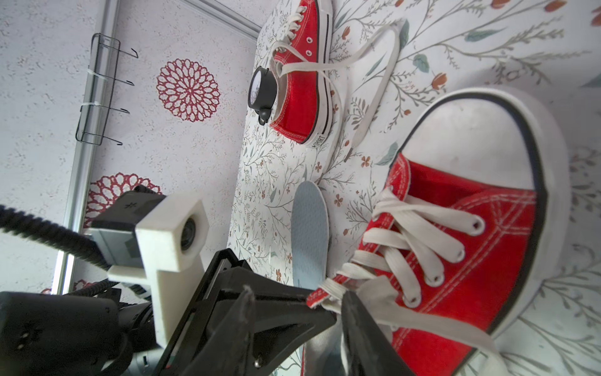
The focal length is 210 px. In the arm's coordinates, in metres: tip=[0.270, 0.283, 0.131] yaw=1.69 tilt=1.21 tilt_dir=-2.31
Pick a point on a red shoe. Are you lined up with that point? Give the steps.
Red shoe: pixel (462, 240)
Spot straight below the gripper: (438, 289)
Offset right in the picture ≈ 0.039 m
Offset up in the picture ≈ 0.026 m
Picture right, in the arm's axes = (cos(yaw), sin(yaw)) = (cos(1.69), sin(1.69)) = (-0.119, 0.993)
Picture up, in the arm's axes = (-sin(yaw), cos(yaw)) = (-0.993, -0.119)
Move = offset right × picture right + offset up × picture up = 0.039 × (-0.119, 0.993) + 0.026 × (-0.993, -0.119) = (-0.030, 0.036) m
Target = tip + move = (0.270, 0.283) + (-0.030, 0.036) = (0.240, 0.319) m
Length of the move = √((-0.030)² + 0.036²) = 0.047 m
Lined up (within 0.02 m)? 0.047 ≥ 0.02, so no
